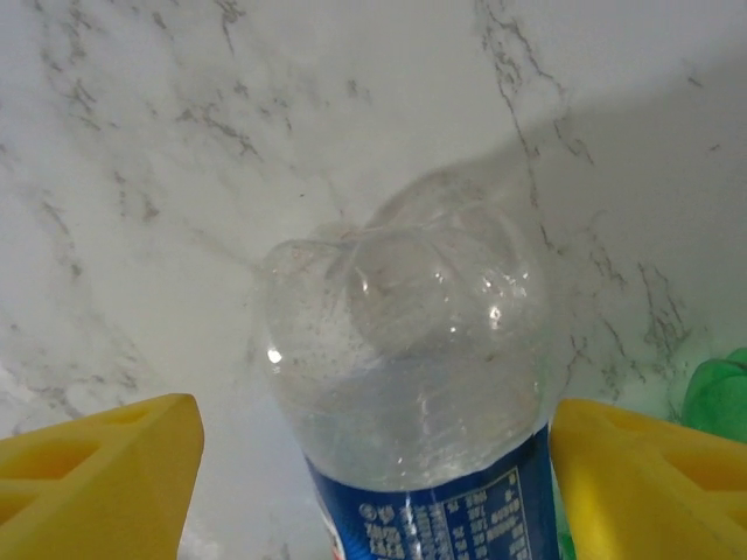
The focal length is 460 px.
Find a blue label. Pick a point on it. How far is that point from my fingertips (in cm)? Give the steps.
Where the fingertips would meet: pixel (376, 420), depth ≈ 9.5 cm
Blue label: pixel (494, 513), depth ≈ 8.5 cm
Forward = object depth - fingertip depth = 8.5 - 9.5 = -1.0 cm
Right of the fingertips ≈ 2.2 cm
Down from the fingertips ≈ 1.4 cm
Straight-line distance = √(forward² + right² + down²) = √((-1.0)² + 2.2² + 1.4²) = 2.8 cm
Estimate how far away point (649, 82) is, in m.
0.153
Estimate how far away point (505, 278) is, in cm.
14.7
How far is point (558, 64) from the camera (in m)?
0.143
